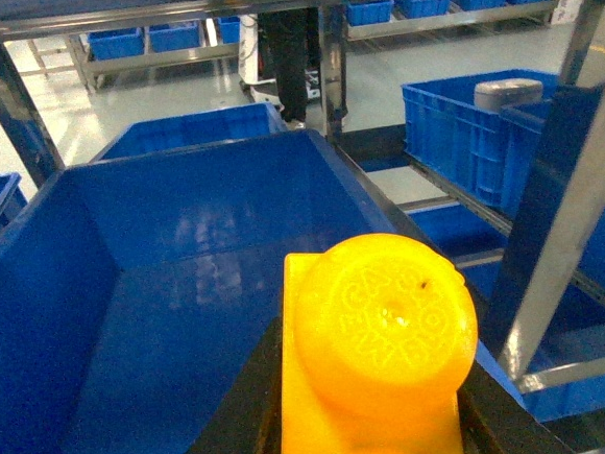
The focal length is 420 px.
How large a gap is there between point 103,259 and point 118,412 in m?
0.244

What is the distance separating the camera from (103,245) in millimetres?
612

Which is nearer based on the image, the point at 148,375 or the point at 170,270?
the point at 148,375

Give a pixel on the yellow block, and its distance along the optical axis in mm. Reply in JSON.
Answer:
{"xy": [382, 335], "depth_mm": 63}

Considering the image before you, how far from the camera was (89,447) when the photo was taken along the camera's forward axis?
39.9 centimetres

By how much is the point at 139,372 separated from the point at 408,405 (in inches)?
18.70

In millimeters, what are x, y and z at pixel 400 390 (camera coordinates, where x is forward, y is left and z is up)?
(62, -14, -24)

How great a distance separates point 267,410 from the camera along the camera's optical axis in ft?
0.217

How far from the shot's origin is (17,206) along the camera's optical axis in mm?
1048

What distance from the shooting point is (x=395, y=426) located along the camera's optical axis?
68mm

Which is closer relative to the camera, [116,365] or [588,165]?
[588,165]

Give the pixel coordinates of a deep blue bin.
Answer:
[178, 199]

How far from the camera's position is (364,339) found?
63 mm

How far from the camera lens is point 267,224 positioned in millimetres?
655

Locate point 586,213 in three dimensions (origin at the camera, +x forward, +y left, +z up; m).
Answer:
(0.281, -0.193, 0.009)

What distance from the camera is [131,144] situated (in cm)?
89.5

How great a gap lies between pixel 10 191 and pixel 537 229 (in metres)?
1.139

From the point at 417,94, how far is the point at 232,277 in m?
0.614

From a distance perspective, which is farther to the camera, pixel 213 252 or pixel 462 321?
pixel 213 252
